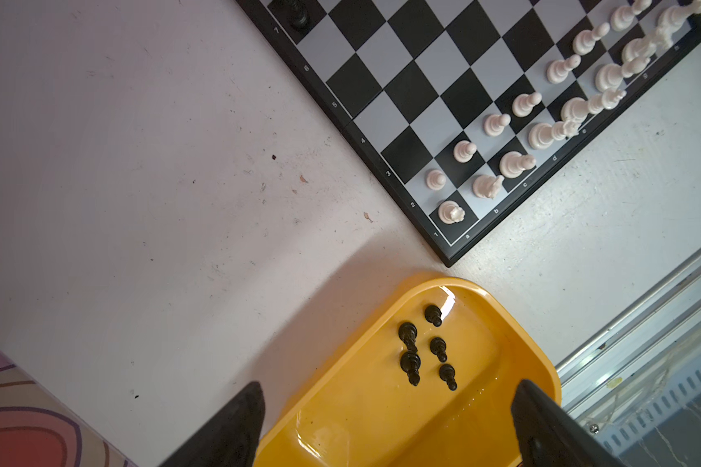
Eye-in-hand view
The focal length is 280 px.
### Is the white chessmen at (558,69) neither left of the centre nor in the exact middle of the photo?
yes

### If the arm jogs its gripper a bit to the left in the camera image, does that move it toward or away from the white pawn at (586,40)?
away from

